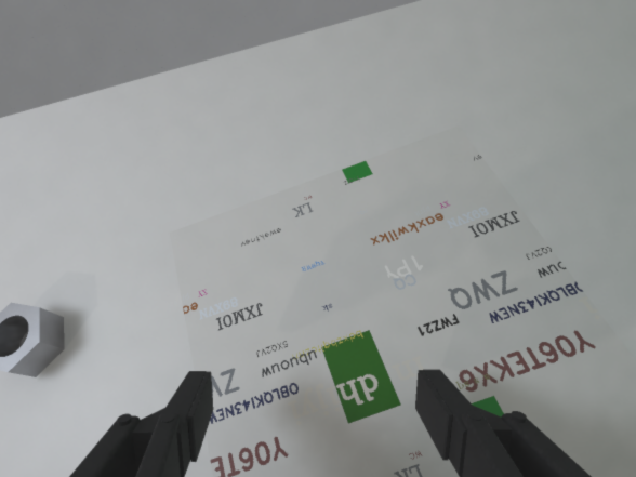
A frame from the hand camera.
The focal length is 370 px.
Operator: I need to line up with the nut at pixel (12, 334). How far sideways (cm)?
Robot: 19 cm left or so.
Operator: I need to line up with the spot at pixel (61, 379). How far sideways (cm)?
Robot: 15 cm left or so.
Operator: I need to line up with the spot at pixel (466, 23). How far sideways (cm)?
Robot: 13 cm right or so.
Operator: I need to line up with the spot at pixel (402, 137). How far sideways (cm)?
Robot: 7 cm right or so.
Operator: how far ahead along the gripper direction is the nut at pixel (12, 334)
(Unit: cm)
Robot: Still 7 cm.
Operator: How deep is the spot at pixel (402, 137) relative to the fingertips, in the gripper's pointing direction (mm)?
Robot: 119 mm.
